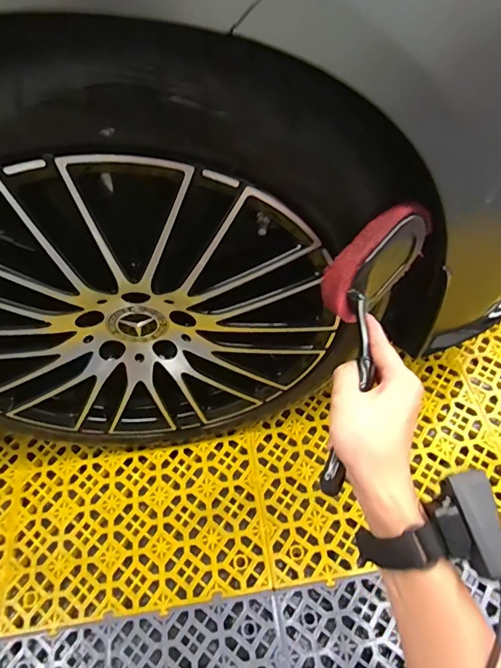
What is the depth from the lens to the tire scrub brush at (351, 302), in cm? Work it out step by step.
Edge pixels: (417, 204), (320, 487)
Actual size parallel to the image plane ≈ 27.8 cm
Size in pixels = √((417 - 320)² + (487 - 204)²) = 299 px
Focal length ≈ 460 px
Distance = focal length · actual size / size in pixels = 460 · 27.8 / 299 = 42.8 cm
